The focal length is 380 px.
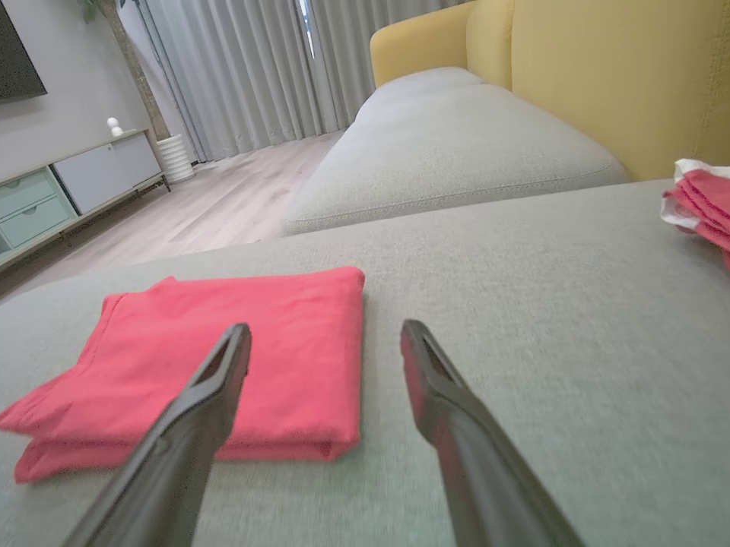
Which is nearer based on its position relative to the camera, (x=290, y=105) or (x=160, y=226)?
(x=160, y=226)

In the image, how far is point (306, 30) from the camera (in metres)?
3.21

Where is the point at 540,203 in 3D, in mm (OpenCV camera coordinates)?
(171, -68, 396)

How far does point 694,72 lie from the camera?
1.561 feet

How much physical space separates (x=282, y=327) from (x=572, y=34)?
2.989 feet

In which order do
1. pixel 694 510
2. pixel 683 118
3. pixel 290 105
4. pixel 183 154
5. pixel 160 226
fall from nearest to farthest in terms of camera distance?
pixel 694 510 < pixel 683 118 < pixel 160 226 < pixel 183 154 < pixel 290 105

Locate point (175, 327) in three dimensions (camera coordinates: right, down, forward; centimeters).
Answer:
(-12.5, 3.5, 23.4)

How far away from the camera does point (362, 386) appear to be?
8.27 inches

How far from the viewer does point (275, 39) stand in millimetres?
3260

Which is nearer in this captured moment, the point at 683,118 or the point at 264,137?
the point at 683,118

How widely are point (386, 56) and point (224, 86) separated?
1775 mm

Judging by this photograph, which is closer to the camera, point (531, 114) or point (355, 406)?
point (355, 406)

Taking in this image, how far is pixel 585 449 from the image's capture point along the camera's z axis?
0.536ft

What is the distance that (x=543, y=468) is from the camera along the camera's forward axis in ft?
0.52

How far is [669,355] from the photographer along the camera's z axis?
0.20m

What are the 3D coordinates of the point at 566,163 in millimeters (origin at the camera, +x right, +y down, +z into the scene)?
(284, -154, 575)

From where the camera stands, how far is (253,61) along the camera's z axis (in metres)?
3.36

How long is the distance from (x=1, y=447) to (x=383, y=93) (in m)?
2.04

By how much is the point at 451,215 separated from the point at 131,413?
344 millimetres

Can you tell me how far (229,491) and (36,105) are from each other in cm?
307.5

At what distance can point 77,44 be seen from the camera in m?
2.54

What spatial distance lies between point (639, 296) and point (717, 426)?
0.298ft

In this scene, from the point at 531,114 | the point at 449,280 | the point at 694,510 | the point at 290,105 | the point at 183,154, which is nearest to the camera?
the point at 694,510
